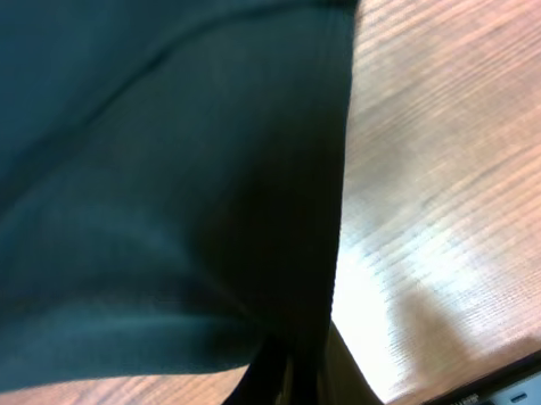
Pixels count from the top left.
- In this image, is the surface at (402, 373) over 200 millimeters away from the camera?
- Yes
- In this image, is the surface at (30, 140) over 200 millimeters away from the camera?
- Yes
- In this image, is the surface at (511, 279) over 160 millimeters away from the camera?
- Yes
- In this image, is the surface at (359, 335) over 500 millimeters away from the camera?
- No
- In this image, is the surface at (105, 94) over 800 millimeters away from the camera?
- No
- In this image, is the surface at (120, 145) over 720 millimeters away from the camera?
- No
